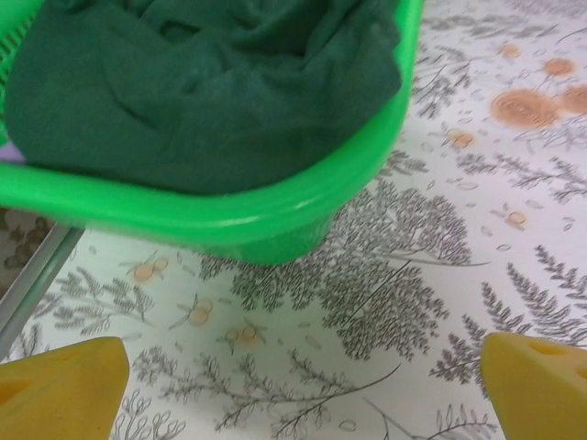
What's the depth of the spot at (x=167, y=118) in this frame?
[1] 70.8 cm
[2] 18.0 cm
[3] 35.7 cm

2

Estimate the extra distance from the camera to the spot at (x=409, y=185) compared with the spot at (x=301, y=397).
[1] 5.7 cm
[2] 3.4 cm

1

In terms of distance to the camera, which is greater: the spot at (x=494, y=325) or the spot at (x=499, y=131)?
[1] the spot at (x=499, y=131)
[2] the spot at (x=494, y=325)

1

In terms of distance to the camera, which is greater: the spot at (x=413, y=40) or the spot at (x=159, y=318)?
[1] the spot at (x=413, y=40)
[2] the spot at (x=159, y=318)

2

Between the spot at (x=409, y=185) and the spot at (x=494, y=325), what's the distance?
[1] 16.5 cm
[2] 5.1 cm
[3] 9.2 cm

3

